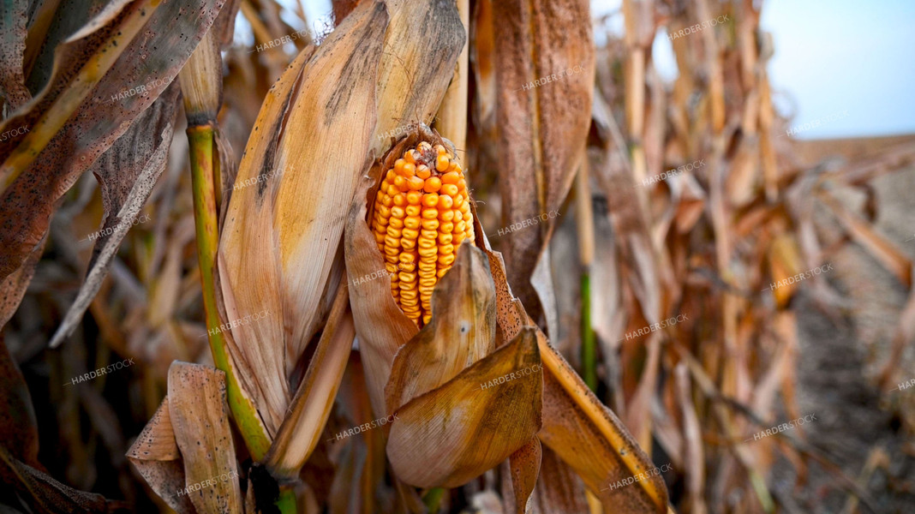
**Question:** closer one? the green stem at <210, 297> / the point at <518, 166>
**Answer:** the green stem at <210, 297>

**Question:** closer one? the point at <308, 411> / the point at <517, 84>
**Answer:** the point at <308, 411>

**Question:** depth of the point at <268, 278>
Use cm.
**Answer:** roughly 27.6 cm

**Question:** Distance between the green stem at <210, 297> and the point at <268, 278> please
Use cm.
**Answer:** roughly 3.3 cm

